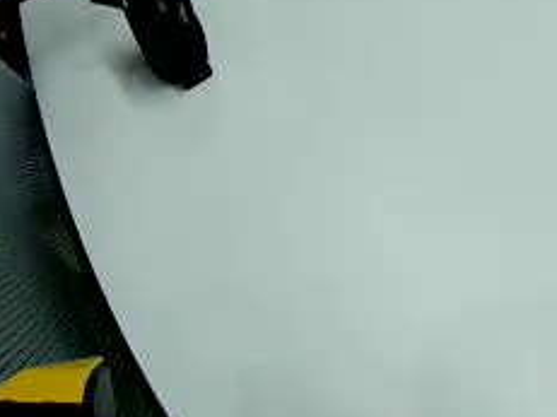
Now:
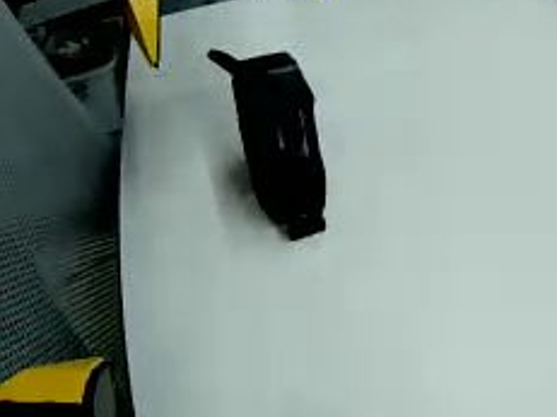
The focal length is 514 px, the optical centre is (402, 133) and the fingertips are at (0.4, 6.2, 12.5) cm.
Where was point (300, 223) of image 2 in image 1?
[191, 77]
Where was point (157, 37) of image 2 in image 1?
out of view
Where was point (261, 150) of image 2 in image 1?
[147, 21]
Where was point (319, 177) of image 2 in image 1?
[200, 35]
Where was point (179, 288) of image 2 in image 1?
[97, 151]
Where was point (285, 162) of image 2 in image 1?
[170, 31]
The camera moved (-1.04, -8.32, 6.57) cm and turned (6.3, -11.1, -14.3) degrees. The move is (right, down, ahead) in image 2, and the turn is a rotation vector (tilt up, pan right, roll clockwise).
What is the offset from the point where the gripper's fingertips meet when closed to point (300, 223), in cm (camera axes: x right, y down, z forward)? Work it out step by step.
In image 1: (191, 77)
Lens distortion: too large to triangulate
Depth ≈ 29.9 cm
Right of the camera ≈ -6.1 cm
Down from the camera ≈ 5.4 cm
From the fingertips = (right, down, depth) - fingertips = (-6.1, 5.4, 29.9) - (0.4, 6.2, 12.5) = (-6.5, -0.8, 17.4) cm
Between the fingers? no
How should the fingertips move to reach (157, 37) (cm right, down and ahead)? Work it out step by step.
In image 1: out of view, so can't triangulate
Depth ≈ 30.2 cm
Right of the camera ≈ -15.8 cm
Down from the camera ≈ -6.2 cm
From the fingertips = (right, down, depth) - fingertips = (-15.8, -6.2, 30.2) - (0.4, 6.2, 12.5) = (-16.2, -12.4, 17.7) cm
Between the fingers? no
